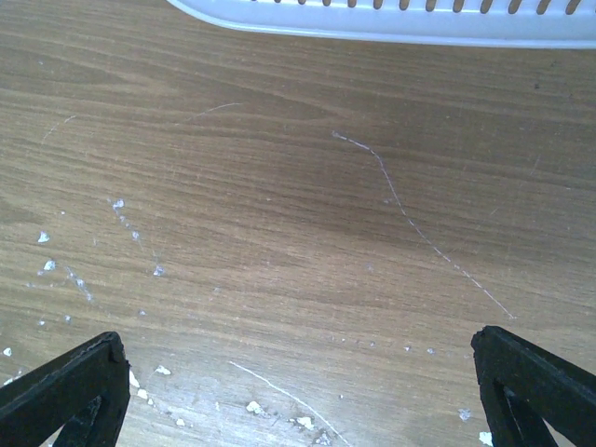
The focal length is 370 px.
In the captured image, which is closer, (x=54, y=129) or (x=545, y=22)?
(x=545, y=22)

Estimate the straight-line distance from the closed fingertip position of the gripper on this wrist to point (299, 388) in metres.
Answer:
0.09

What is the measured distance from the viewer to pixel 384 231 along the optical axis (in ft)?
0.55

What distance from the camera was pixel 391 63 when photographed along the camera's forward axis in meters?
0.17

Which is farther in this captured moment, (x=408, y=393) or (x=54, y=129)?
(x=54, y=129)

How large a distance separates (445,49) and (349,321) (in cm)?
13.2

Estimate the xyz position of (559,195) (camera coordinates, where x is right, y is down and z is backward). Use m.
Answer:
(0.114, -0.013, -0.159)

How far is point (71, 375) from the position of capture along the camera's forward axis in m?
0.07

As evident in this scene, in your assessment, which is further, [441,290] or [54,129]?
[54,129]

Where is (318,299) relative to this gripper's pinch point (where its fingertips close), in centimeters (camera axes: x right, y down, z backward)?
(0.8, 0.2, -7.5)

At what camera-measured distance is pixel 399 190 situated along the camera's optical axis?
0.17 m

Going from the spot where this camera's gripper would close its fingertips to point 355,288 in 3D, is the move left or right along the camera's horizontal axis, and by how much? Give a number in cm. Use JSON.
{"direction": "right", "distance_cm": 2.5}

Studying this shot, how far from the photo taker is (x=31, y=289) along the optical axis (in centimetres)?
18.8

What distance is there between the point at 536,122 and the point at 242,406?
18.8 centimetres

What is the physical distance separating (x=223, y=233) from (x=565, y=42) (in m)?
0.17

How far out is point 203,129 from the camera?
0.586ft

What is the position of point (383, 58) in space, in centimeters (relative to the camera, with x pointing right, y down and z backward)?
(3.9, -7.8, -16.9)

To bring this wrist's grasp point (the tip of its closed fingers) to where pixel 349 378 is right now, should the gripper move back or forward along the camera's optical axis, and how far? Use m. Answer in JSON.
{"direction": "forward", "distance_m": 0.072}

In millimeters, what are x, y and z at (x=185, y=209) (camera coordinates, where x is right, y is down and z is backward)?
(-56, -8, -179)

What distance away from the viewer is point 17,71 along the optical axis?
0.19m

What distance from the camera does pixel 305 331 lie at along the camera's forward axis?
0.17 metres

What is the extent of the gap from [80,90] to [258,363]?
166mm

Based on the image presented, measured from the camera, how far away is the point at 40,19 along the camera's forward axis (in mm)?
191

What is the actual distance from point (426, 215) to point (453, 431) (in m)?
0.10

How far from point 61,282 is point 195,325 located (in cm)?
7.5
